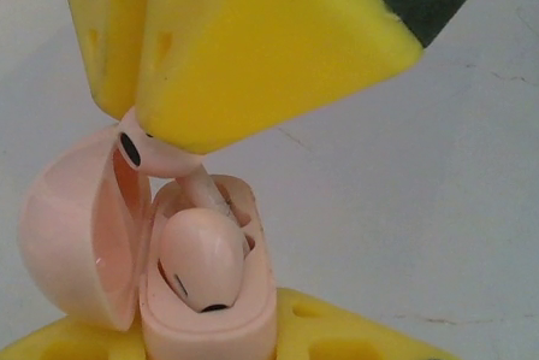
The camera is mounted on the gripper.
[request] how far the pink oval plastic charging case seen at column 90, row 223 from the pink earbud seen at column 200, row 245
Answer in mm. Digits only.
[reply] 16
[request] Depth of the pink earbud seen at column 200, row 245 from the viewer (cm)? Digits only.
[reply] 6.9
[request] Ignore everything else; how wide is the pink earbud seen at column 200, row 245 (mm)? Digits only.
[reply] 13
